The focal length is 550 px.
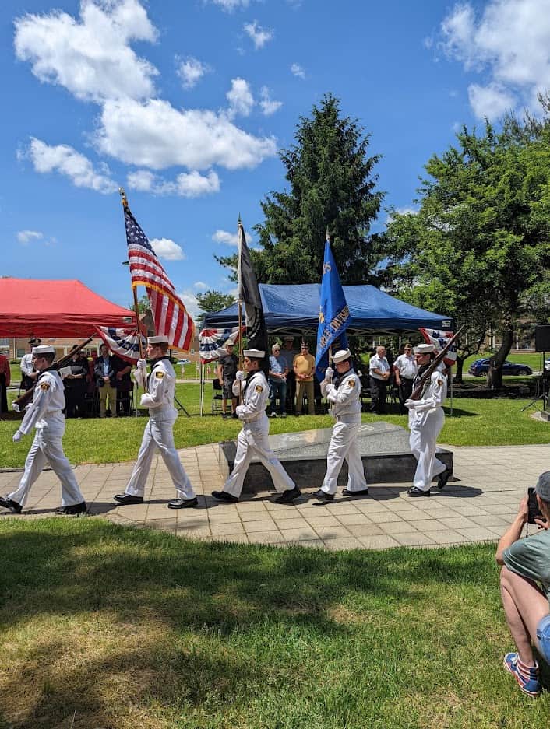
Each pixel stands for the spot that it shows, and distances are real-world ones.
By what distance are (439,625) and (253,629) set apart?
1234mm

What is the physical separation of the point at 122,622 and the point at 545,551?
105 inches

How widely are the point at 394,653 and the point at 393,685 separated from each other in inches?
12.2

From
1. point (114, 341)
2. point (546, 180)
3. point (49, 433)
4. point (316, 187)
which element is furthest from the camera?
point (316, 187)

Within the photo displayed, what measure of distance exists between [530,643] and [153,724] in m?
2.03

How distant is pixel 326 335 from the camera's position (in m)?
8.84

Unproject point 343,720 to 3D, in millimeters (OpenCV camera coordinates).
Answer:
(339, 1773, 2730)

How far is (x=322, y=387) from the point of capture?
767 centimetres

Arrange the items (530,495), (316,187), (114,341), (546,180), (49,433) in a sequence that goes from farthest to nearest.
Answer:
1. (316,187)
2. (546,180)
3. (114,341)
4. (49,433)
5. (530,495)

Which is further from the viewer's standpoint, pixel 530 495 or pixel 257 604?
pixel 257 604

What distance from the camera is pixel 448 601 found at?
3986mm

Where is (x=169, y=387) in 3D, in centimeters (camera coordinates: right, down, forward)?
(-131, 29, 683)

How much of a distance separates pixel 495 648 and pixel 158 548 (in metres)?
3.03

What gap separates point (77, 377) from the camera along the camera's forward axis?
15.4m

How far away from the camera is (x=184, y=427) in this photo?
527 inches

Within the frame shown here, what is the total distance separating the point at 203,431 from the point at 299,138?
75.6 ft

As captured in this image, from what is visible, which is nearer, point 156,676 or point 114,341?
point 156,676

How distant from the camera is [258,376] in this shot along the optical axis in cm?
700

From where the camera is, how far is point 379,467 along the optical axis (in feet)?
26.5

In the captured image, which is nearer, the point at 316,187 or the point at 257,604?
the point at 257,604

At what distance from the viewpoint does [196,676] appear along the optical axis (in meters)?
3.05

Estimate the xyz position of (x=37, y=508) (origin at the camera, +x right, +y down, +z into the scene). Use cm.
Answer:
(-297, 180, 686)

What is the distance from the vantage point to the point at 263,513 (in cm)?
657
